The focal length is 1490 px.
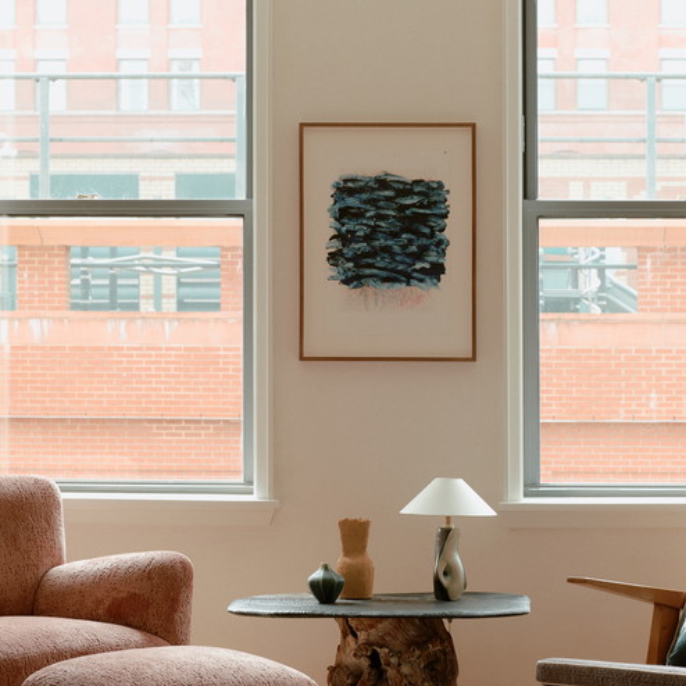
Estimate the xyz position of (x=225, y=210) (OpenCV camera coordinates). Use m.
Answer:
(-0.41, -0.47, 5.38)

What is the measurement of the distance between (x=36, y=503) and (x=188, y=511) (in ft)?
1.83

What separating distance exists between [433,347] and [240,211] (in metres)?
0.86

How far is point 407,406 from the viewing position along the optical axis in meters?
5.15

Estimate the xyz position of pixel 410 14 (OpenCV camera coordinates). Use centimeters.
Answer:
(24, -113, 518)

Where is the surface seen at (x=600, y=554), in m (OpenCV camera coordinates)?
(0.88, 0.73, 5.03)

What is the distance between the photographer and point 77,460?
213 inches

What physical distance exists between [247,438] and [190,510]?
1.14 feet

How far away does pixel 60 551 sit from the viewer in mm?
4840

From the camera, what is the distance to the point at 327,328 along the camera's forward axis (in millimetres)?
5177

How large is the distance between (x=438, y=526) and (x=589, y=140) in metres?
1.47

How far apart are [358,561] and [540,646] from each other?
31.9 inches

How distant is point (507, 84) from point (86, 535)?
214cm

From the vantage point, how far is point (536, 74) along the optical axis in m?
5.27

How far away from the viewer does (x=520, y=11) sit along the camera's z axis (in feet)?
16.9

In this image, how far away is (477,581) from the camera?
16.6 ft

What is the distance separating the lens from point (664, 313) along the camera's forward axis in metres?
5.23

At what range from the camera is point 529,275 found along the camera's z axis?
524cm
